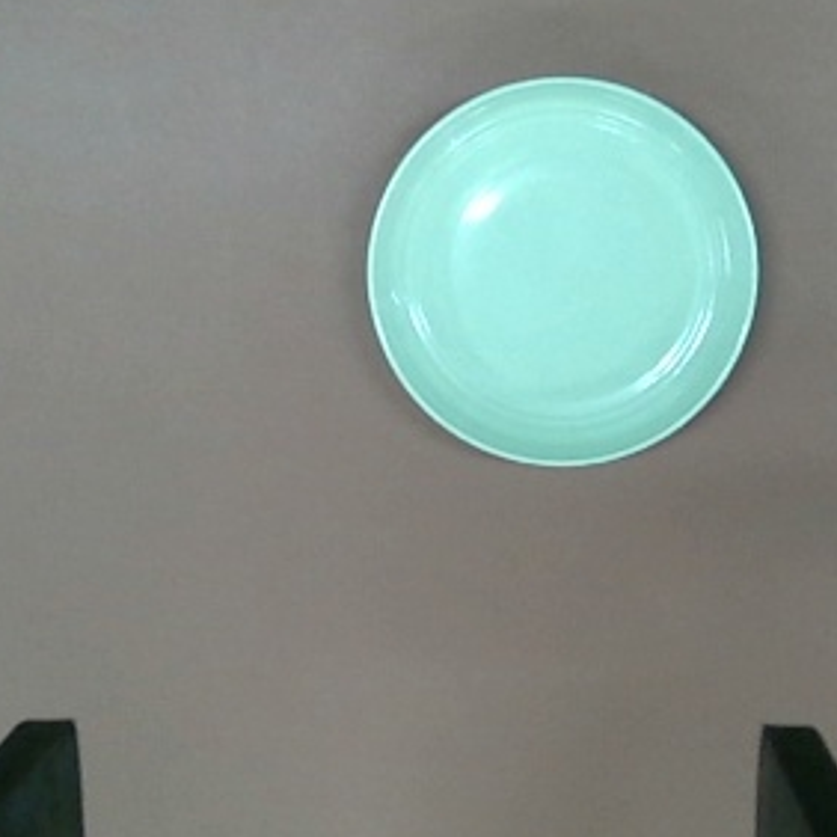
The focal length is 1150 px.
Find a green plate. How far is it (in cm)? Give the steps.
Position in the image: (562, 247)
Endpoints: (369, 271), (755, 271)
Apparent span = 755 - 369 = 386 px
Physical span ≈ 19.8 cm
Depth = focal length * physical span / apparent span = 1150 * 19.8 / 386 = 59.0 cm
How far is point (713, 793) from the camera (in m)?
0.653
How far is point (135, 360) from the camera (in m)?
0.637
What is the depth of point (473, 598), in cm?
64.5
